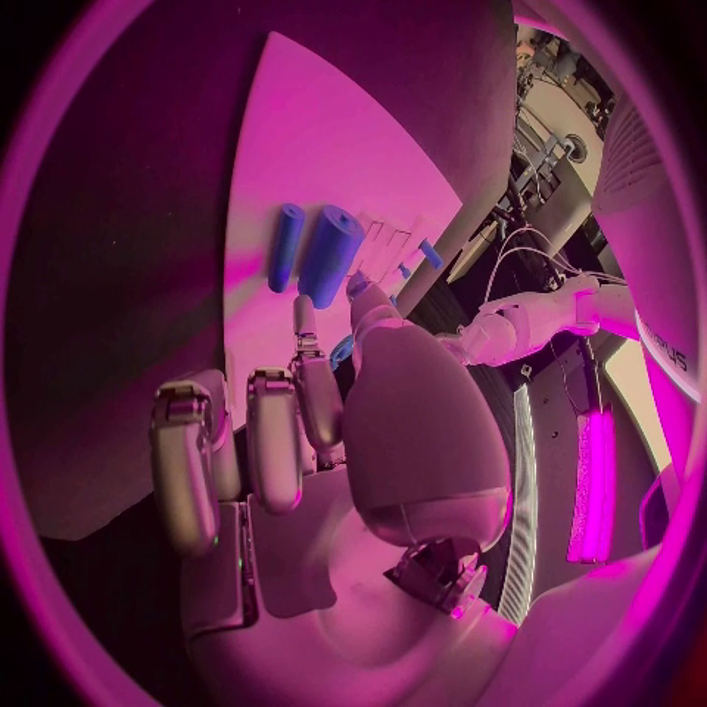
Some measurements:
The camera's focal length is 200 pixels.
Of the point at (201, 298) and the point at (298, 259), the one in front from the camera's view is the point at (201, 298).
From the camera's viewpoint, the closer of the point at (240, 193) and the thick cylinder seen at (330, 255) is the point at (240, 193).
The point at (234, 196) is at a depth of 0.077 m.
Seen from the camera, the point at (355, 178) lies at a depth of 0.122 m.
The real-world distance between the point at (254, 249) and the thick cylinder seen at (330, 255) is approximately 0.049 m.
From the point at (240, 193) to the point at (298, 259) it is 0.067 m.
The distance between the lens and the point at (292, 246) is 0.109 m.
